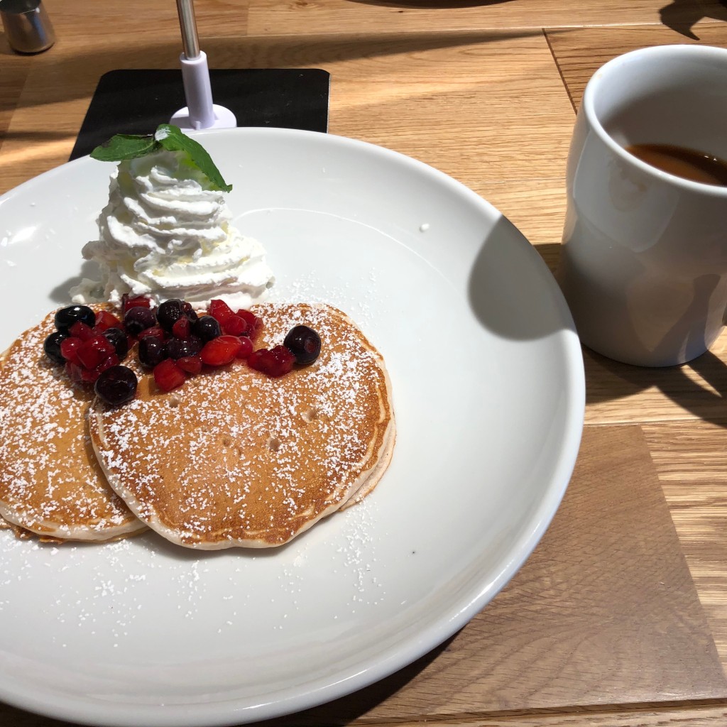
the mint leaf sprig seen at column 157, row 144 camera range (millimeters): 375
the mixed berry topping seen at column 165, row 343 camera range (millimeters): 368
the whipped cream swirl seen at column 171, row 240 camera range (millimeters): 390
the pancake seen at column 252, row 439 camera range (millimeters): 353
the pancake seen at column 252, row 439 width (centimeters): 10.8
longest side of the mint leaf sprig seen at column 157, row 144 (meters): 0.055
